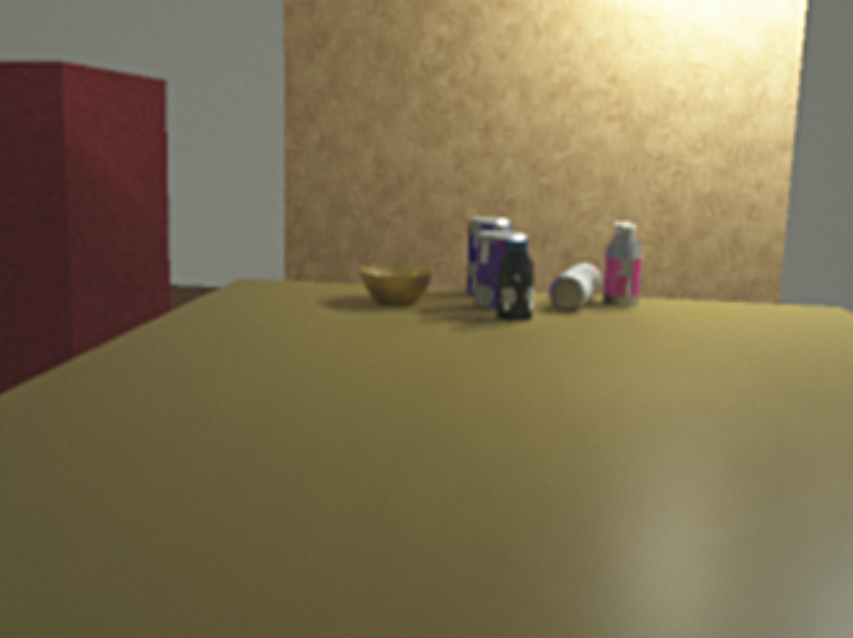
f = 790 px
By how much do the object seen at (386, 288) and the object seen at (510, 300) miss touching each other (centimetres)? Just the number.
10.9
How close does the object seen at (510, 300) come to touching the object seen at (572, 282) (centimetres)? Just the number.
5.9
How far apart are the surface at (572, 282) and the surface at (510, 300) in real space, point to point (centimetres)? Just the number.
11.9
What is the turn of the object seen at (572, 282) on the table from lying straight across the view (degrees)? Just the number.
68
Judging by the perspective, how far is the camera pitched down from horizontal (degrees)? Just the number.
13
